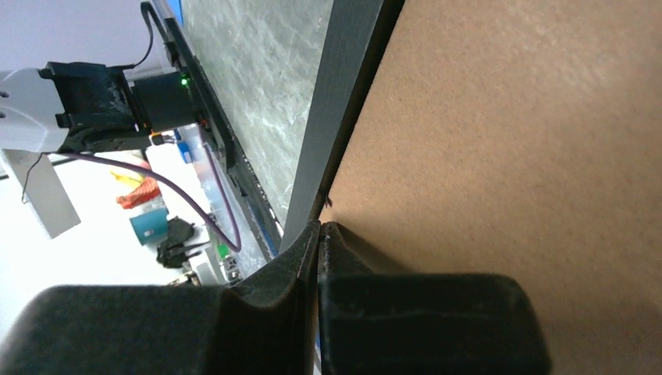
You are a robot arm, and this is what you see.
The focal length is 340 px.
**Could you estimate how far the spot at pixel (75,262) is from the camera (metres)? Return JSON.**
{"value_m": 2.558}

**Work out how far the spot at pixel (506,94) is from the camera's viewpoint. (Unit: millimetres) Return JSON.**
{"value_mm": 60}

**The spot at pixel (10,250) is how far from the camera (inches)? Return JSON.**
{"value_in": 100.0}

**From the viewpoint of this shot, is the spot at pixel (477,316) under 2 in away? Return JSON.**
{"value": true}

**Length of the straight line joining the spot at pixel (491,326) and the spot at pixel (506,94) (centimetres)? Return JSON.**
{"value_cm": 4.4}

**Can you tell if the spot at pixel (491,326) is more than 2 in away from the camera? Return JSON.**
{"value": false}

